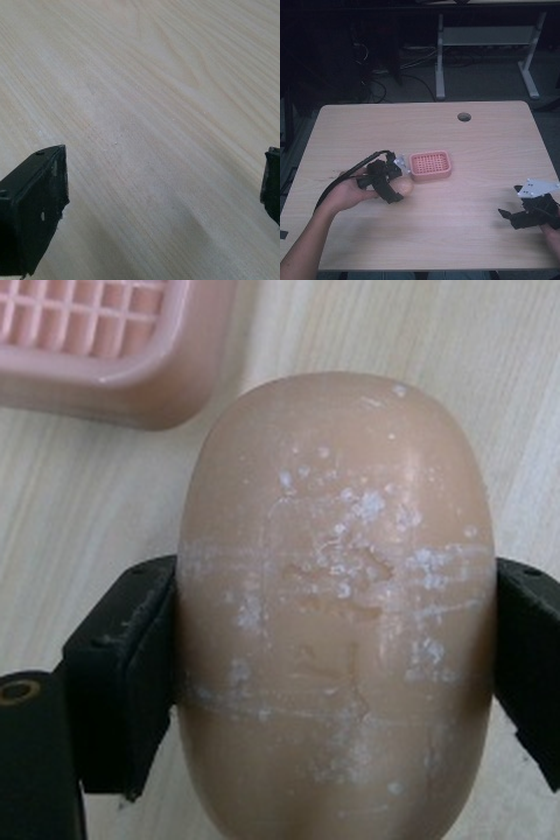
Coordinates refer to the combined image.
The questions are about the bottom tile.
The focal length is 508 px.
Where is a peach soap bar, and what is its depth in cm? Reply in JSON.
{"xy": [336, 601], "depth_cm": 7.3}
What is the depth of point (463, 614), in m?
0.08
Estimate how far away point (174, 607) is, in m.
0.09
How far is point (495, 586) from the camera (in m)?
0.09
